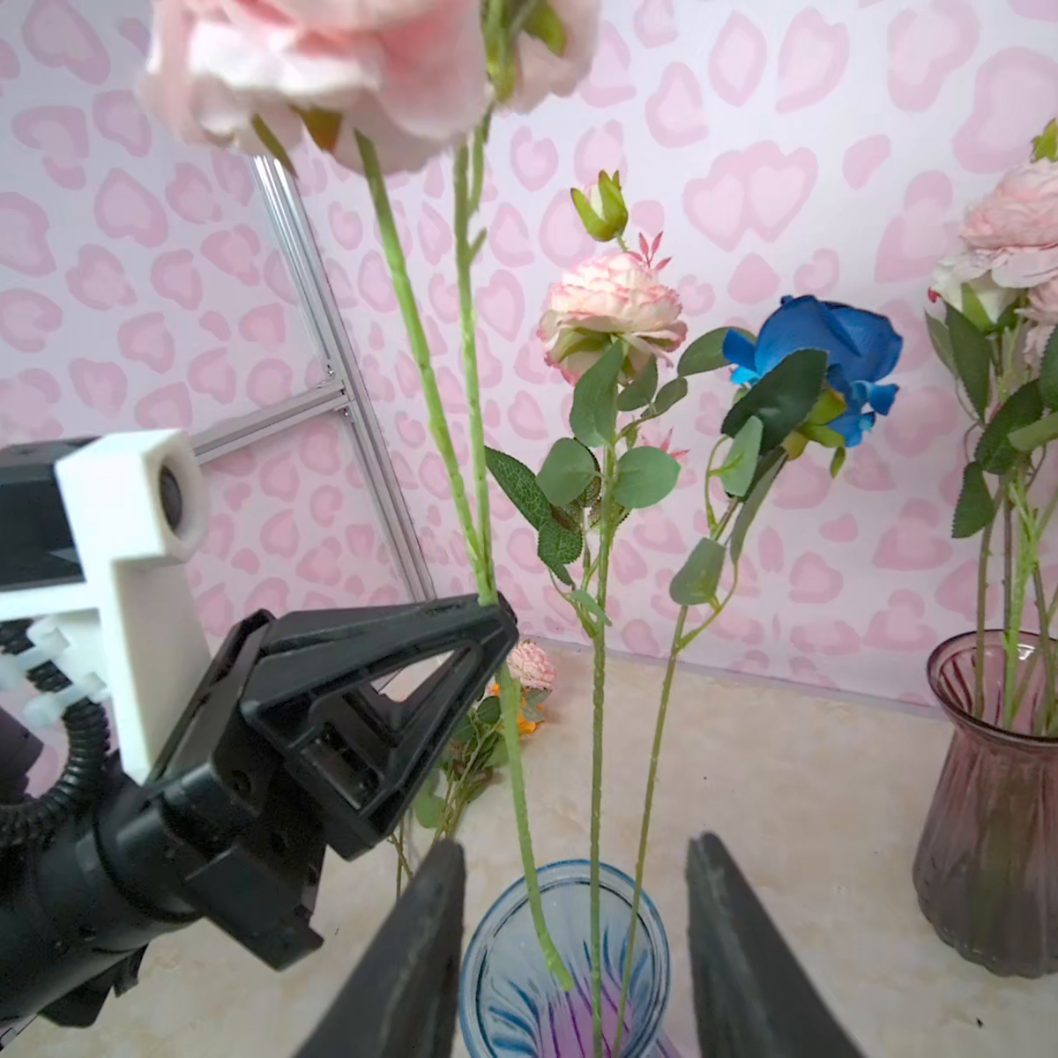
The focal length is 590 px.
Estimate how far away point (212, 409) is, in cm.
74.9
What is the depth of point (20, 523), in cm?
14.5
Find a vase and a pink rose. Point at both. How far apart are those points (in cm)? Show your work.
Vase: pixel (995, 872), depth: about 39.1 cm
Pink rose: pixel (607, 299), depth: about 27.8 cm
Gap across the image: about 40.9 cm
Depth gap = 39.1 - 27.8 = 11.3 cm
Distance = sqrt(gap across the image^2 + depth gap^2) = sqrt(40.9^2 + 11.3^2) = 42.4 cm
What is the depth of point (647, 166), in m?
0.573
